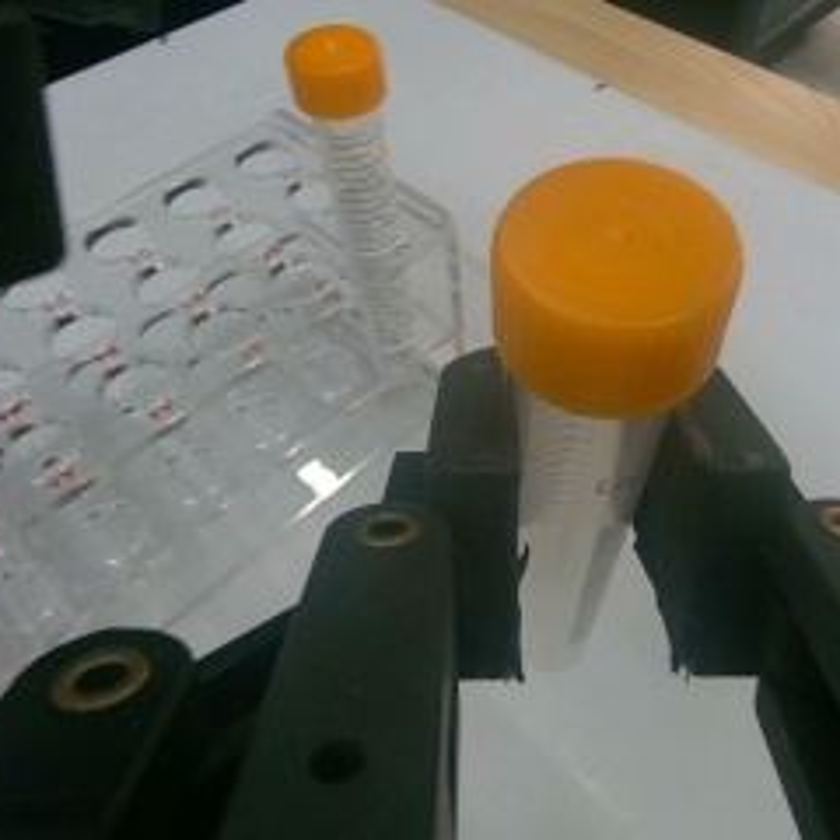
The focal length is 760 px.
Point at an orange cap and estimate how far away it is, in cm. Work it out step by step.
Location: (334, 57)
Edge pixels: (288, 71), (383, 71)
Span in the image = 383 − 288 = 95 px
True span ≈ 2.0 cm
Distance = focal length × true span ÷ span in the image = 760 × 2.0 ÷ 95 = 16.0 cm
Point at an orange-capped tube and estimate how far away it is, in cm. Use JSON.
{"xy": [617, 250], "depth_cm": 5.5}
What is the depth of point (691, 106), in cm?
40.0
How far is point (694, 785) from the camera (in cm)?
18.7
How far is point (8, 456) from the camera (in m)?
0.163
